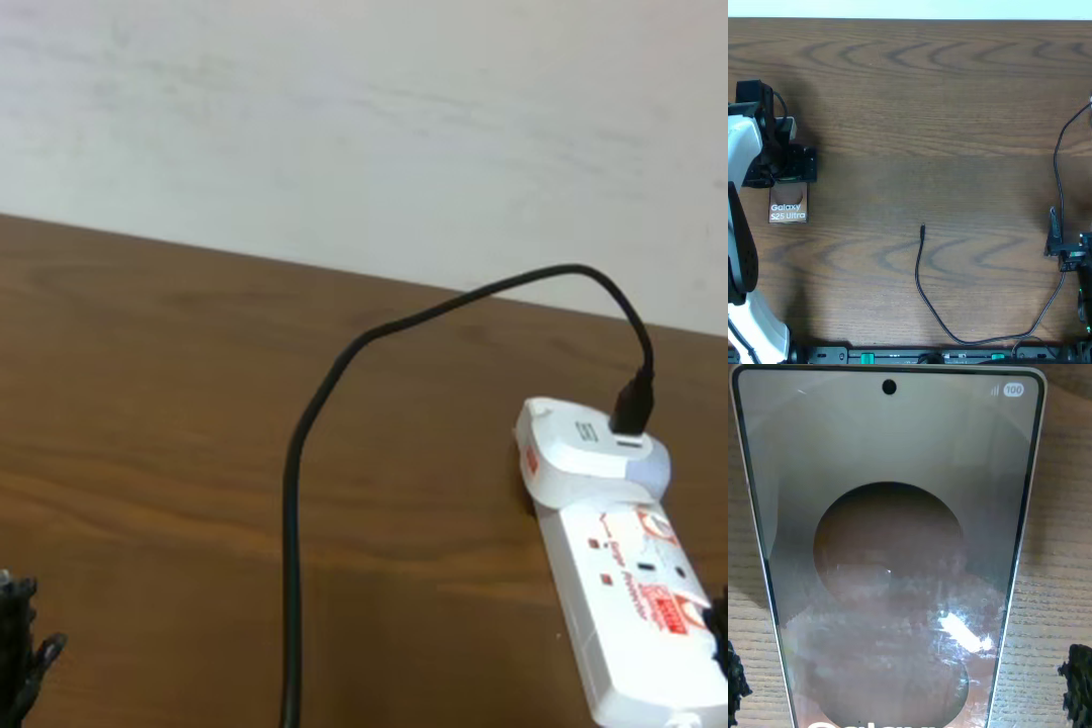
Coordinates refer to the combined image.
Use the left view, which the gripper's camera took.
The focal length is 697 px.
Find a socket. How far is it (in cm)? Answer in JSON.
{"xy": [641, 611], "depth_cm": 29.4}
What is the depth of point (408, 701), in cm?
26.5
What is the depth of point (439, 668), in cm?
28.1
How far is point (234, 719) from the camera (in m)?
0.25
